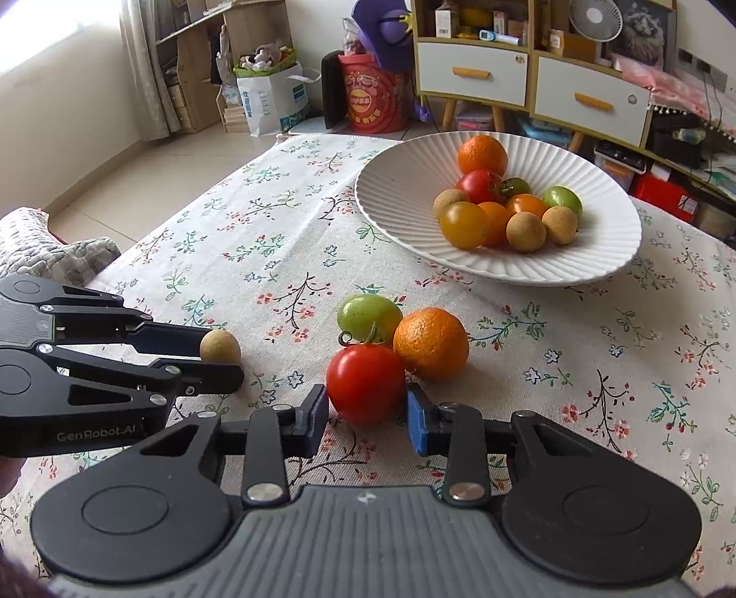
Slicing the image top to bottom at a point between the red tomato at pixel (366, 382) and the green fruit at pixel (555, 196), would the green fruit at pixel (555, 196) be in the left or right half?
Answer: Right
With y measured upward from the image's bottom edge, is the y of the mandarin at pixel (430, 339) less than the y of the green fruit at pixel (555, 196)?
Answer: Yes
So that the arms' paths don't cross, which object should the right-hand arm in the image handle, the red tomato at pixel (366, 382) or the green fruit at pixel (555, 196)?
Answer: The green fruit
